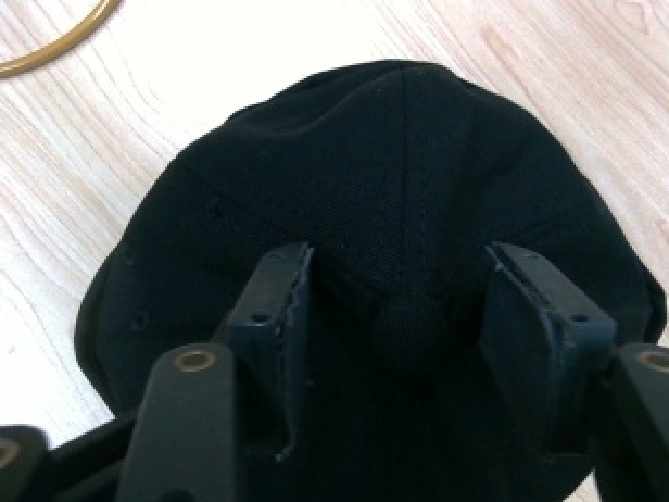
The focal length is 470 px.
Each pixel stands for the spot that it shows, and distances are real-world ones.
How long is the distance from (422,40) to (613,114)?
3.65 inches

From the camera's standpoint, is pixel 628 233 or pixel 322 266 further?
pixel 628 233

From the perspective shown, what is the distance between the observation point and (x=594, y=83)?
20.7 centimetres

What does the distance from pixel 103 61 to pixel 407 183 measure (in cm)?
16.8

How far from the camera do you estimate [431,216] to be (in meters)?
0.11

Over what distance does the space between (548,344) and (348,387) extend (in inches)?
1.86

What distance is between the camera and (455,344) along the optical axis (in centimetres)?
10.2

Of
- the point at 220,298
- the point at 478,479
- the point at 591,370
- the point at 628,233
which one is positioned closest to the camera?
the point at 591,370

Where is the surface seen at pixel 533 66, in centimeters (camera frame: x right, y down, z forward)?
(9.0, -8.3, 20.8)

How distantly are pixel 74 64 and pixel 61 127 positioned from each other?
0.03m

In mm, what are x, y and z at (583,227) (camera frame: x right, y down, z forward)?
(71, -7, 130)

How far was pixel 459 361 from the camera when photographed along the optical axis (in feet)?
0.34

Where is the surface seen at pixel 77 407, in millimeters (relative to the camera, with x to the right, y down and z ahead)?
(-109, 67, 205)

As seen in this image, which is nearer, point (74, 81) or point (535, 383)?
point (535, 383)

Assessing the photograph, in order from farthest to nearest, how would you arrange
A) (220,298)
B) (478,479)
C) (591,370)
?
(220,298)
(478,479)
(591,370)

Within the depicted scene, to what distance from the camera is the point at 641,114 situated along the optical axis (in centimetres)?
20.6

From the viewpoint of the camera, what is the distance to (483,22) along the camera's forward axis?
20.9 cm

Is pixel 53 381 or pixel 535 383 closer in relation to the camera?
pixel 535 383

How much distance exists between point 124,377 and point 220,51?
144 mm

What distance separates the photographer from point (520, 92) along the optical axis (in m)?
0.21

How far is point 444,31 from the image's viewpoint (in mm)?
209

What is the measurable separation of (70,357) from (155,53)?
0.14 metres

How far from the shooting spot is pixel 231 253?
0.412ft
